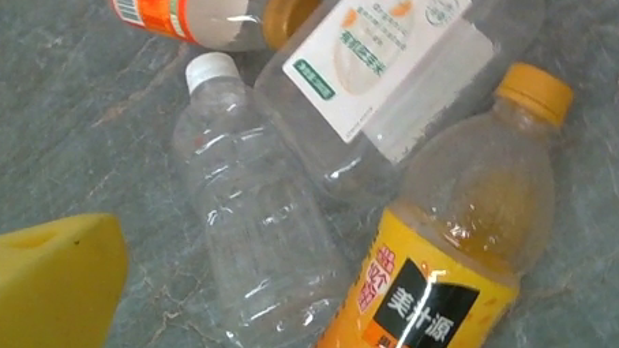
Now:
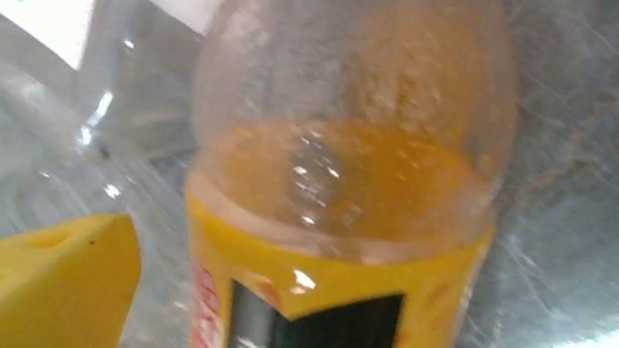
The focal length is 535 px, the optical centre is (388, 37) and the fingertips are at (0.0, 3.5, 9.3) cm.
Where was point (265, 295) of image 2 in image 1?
[421, 269]
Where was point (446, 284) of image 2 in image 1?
[496, 299]
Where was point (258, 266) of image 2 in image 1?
[424, 254]
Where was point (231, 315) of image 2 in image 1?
[398, 275]
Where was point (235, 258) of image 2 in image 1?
[413, 248]
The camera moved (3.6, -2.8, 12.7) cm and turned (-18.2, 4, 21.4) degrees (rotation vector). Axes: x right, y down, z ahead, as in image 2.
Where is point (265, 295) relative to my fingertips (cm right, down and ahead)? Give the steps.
Match in image 1: (421, 269)
Lens distortion: small
Corrected for the turn = (421, 269) rotated by (18.2, -4, -21.4) degrees = (429, 70)
Parallax in y = 70 − 295 = -225 px
Pixels from centre = 70 − 37 = 33 px
Depth = (focal length × move down − pixels from centre × move ahead) ÷ parallax = (535 × (-2.8) − 33 × 12.7) ÷ (-225) = (-1498 − 419.1) ÷ (-225) = -1917.1 ÷ (-225) = 8.5 cm
Right of the camera = (x − centre x) × depth ÷ focal length = (265 − 388) × 8.5 ÷ 535 = -2.0 cm
Down from the camera = (y − centre y) × depth ÷ focal length = (295 − 37) × 8.5 ÷ 535 = 4.1 cm
Offset = (right, down, depth) − fingertips = (-2.0, 4.1, 8.5) − (0.0, 3.5, 9.3) = (-2.0, 0.6, -0.8) cm
Would closing now pinch that exact spot? maybe
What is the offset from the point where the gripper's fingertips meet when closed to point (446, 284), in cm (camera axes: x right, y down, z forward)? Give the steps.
Match in image 1: (496, 299)
Lens distortion: small
Corrected for the turn = (496, 299) rotated by (18.2, -4, -21.4) degrees = (501, 69)
Parallax in y = 69 − 284 = -215 px
Pixels from centre = 69 − 37 = 32 px
Depth = (focal length × move down − pixels from centre × move ahead) ÷ parallax = (535 × (-2.8) − 32 × 12.7) ÷ (-215) = (-1498 − 406.4) ÷ (-215) = -1904.4 ÷ (-215) = 8.9 cm
Right of the camera = (x − centre x) × depth ÷ focal length = (446 − 388) × 8.9 ÷ 535 = 1.0 cm
Down from the camera = (y − centre y) × depth ÷ focal length = (284 − 37) × 8.9 ÷ 535 = 4.1 cm
Offset = (right, down, depth) − fingertips = (1.0, 4.1, 8.9) − (0.0, 3.5, 9.3) = (1.0, 0.6, -0.4) cm
Would closing now pinch that exact spot? yes
